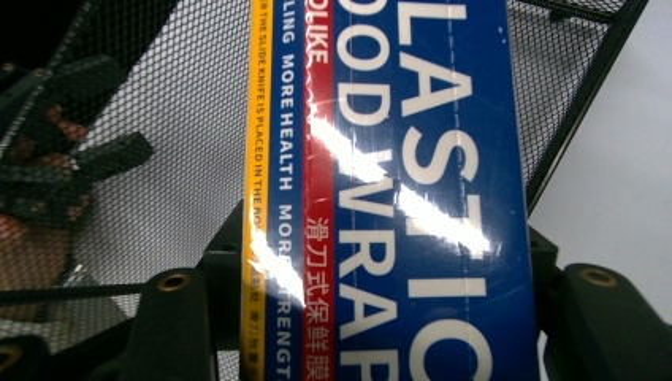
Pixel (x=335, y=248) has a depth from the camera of 68 millimeters.
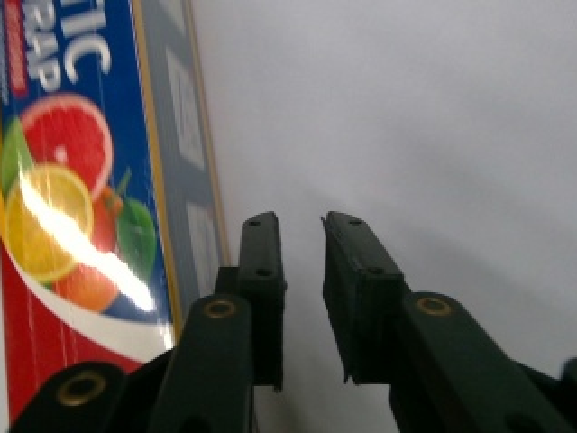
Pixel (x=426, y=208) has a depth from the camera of 156 millimeters.
